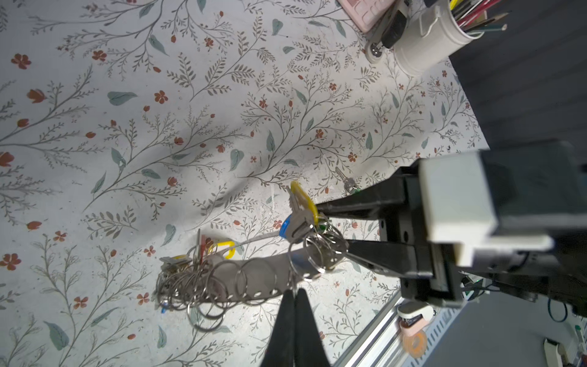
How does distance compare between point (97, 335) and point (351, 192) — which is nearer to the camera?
point (97, 335)

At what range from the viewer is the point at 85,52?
0.26m

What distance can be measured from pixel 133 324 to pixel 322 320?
265mm

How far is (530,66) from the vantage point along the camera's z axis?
0.44 metres

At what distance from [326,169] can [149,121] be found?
0.891ft

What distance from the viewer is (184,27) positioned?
0.30 meters

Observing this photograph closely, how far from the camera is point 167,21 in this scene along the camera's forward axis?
0.973 feet

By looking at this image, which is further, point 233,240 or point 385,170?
point 385,170

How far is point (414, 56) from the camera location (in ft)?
1.33

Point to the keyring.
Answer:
(254, 279)

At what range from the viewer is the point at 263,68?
13.35 inches

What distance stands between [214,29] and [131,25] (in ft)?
0.35

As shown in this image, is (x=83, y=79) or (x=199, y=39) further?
(x=199, y=39)

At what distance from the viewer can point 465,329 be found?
1.454ft

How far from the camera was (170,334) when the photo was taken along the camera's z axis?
0.27 m

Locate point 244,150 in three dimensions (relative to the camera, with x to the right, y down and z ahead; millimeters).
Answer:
(-76, -49, 319)

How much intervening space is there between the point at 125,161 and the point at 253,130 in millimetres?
174

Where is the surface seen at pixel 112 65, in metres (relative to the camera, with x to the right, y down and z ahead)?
(-0.238, -0.145, 0.270)
